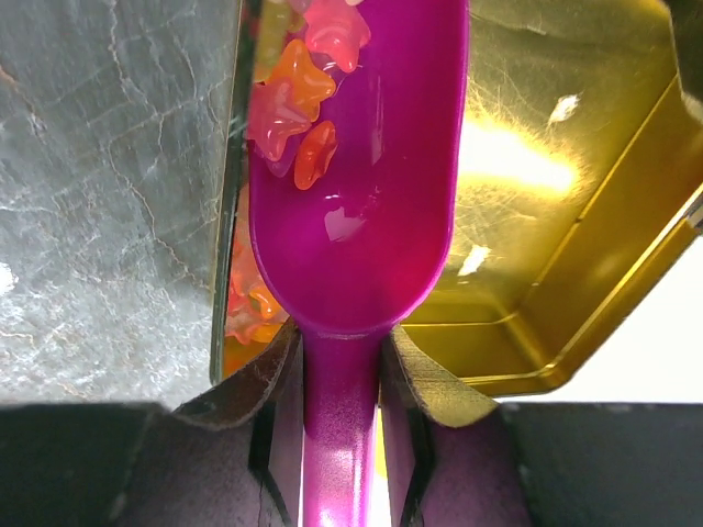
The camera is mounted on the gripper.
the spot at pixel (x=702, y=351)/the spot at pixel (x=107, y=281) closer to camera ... the spot at pixel (x=107, y=281)
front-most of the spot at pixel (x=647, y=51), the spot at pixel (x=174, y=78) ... the spot at pixel (x=174, y=78)
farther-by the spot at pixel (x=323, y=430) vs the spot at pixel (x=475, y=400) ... 4.4 cm
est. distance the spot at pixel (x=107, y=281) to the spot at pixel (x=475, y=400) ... 12.8 cm
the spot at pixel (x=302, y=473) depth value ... 12.0 cm
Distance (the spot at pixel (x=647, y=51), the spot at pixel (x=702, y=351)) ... 48.6 cm
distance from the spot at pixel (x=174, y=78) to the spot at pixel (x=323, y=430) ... 11.1 cm
